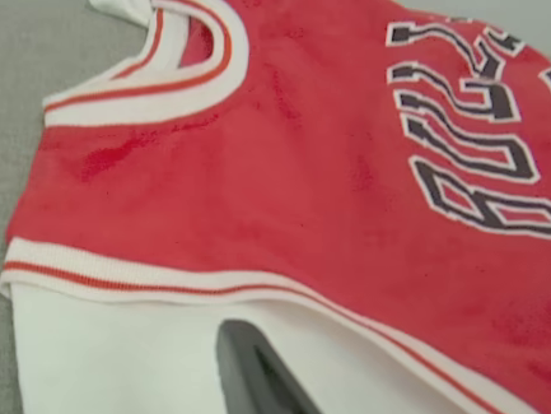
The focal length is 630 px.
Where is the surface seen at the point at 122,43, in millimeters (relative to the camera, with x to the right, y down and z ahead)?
(-70, -77, 297)

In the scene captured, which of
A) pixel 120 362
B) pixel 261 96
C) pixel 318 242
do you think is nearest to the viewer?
pixel 120 362

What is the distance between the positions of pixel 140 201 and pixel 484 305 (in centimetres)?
10.2

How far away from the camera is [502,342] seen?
0.628 ft

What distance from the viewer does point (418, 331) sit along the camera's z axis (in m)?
0.183

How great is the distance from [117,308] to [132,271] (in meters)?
0.013

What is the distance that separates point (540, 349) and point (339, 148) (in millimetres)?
88

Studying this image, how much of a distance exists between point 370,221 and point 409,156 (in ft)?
0.123

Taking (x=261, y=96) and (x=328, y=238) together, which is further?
(x=261, y=96)

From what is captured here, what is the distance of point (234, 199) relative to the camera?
203mm

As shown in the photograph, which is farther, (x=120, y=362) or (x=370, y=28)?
(x=370, y=28)

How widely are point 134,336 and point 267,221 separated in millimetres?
58

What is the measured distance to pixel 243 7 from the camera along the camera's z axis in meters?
0.293

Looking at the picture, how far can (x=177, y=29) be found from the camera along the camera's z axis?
0.293 meters

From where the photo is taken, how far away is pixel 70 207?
187 mm

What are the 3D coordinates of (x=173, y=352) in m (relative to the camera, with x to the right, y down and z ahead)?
(-0.025, 0.038, 0.161)

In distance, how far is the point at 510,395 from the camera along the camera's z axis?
0.174 metres

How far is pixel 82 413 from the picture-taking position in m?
0.144

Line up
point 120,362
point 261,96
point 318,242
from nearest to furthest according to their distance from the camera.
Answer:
point 120,362
point 318,242
point 261,96

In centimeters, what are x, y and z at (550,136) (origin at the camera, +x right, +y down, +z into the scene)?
(9.9, -2.5, 27.5)

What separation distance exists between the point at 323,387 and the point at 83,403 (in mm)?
60

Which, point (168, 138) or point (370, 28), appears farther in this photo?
point (370, 28)

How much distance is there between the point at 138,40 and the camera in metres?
0.303
